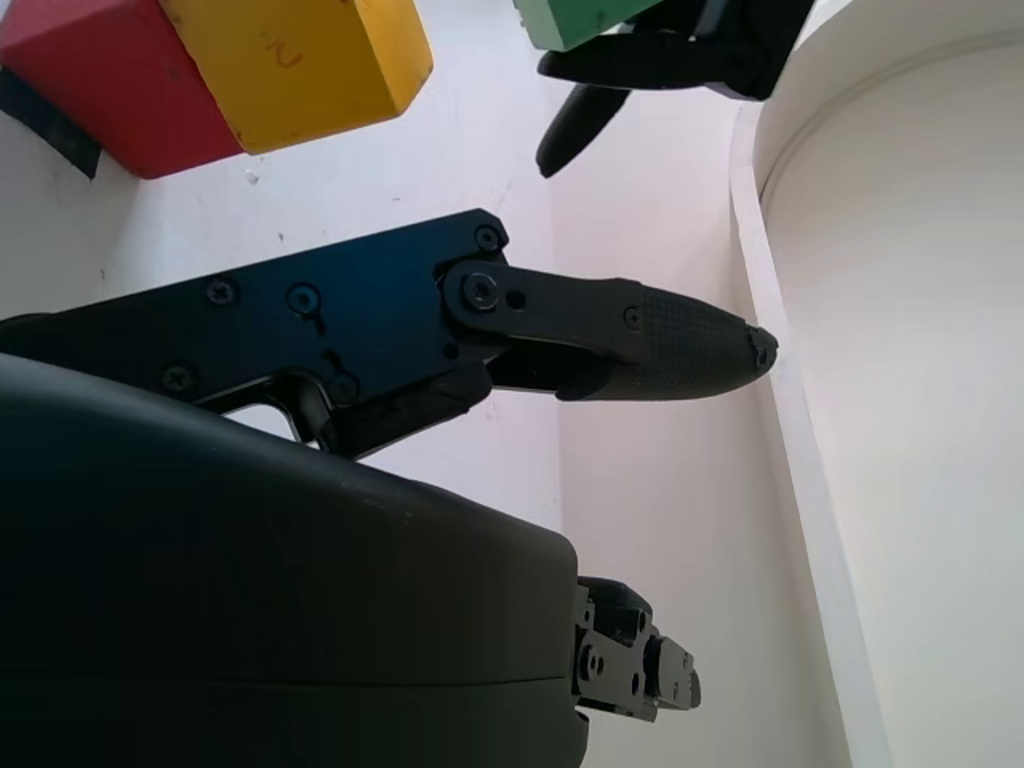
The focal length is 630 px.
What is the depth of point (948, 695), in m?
0.67
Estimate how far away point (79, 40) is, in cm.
15.6
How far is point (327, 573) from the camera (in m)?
0.06
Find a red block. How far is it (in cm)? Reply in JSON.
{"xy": [108, 60], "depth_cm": 16.1}
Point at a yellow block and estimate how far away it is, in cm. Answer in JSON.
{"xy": [296, 71], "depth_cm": 16.3}
